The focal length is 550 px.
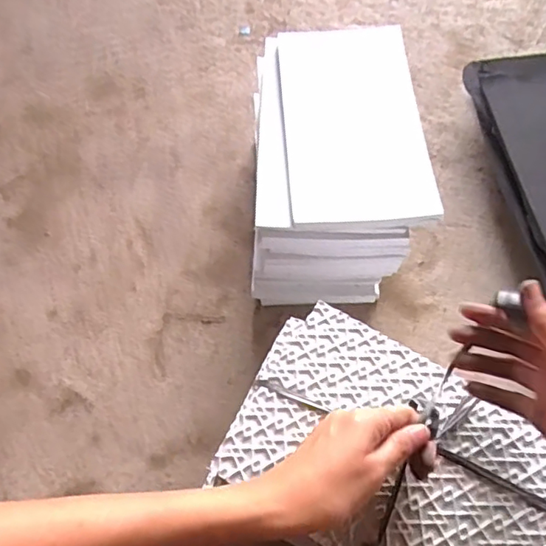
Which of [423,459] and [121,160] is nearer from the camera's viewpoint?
[423,459]

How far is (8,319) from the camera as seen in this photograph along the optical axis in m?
0.698

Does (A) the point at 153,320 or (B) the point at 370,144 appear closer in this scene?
(B) the point at 370,144

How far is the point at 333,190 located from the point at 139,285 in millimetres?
294

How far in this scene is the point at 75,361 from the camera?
0.673m

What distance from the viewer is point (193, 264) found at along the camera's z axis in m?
0.738

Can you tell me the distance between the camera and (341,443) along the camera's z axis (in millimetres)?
329

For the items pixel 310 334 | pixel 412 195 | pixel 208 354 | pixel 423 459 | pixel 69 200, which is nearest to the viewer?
pixel 423 459

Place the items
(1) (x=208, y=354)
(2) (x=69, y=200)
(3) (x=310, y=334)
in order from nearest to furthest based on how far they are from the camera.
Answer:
(3) (x=310, y=334) < (1) (x=208, y=354) < (2) (x=69, y=200)

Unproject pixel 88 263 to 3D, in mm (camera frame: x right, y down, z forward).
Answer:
(-249, -13, 746)

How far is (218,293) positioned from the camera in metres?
0.718

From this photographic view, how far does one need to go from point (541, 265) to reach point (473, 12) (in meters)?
0.539

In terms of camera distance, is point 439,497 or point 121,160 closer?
point 439,497

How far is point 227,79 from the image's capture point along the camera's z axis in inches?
35.75

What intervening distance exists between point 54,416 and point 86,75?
567 mm

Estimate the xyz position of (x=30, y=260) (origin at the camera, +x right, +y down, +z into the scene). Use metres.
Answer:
(-0.329, -0.018, 0.752)

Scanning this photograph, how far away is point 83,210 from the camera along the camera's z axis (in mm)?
787

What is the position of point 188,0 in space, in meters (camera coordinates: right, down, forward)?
(-0.154, -0.498, 1.011)

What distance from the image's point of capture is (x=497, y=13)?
96.9 centimetres

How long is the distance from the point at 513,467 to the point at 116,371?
45.5 cm

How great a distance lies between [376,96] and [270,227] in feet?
0.705

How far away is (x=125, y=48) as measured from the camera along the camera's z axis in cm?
95.4

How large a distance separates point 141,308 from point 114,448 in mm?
173
